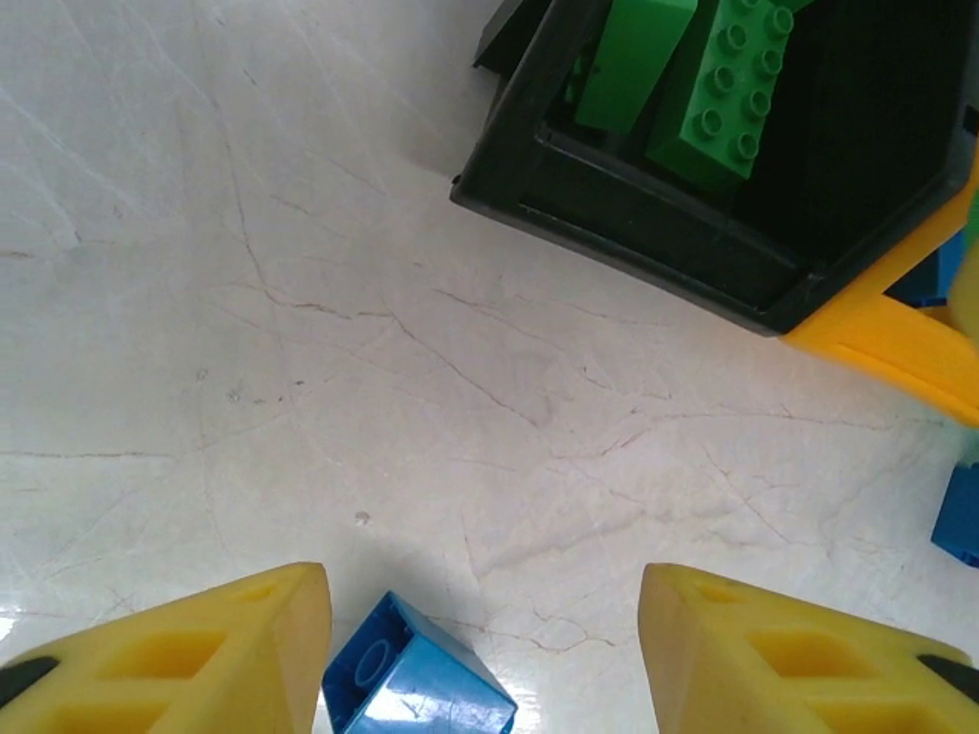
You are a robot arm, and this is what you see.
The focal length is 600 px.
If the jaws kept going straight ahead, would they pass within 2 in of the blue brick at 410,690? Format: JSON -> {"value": false}
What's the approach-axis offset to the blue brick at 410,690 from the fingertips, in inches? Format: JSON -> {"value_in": 1.2}
